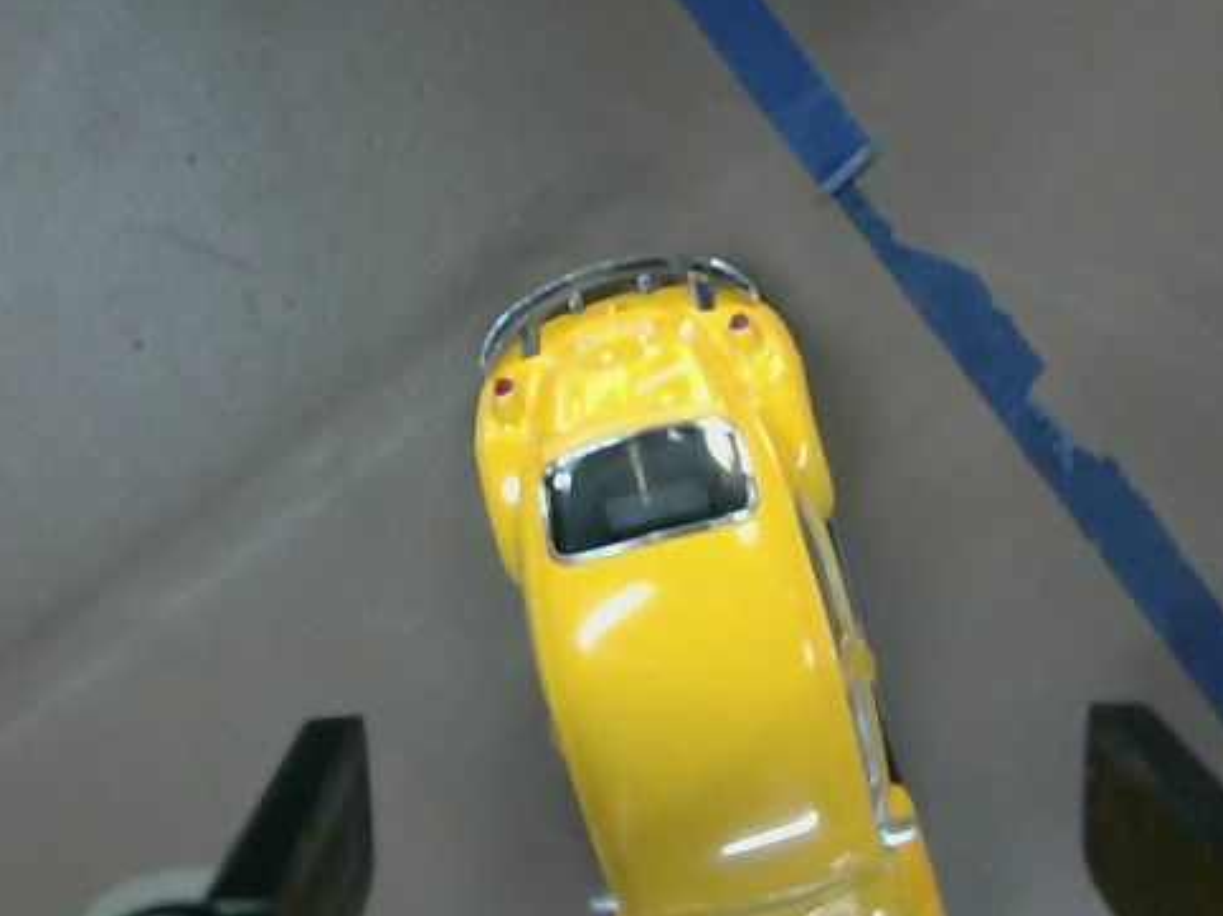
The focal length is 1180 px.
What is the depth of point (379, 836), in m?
0.192
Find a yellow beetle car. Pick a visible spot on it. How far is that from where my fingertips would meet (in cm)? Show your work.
Where the fingertips would meet: at (718, 739), depth ≈ 16.0 cm
Yellow beetle car: at (658, 485), depth ≈ 15.0 cm
Ahead = object depth − fingertip depth = 15.0 − 16.0 = -1.0 cm
Right of the fingertips ≈ -0.8 cm
Down from the fingertips ≈ -3.6 cm
Distance = √(ahead² + right² + down²) = √((-1.0)² + (-0.8)² + (-3.6)²) = 3.8 cm
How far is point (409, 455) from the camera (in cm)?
18.6
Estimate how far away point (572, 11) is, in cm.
17.7
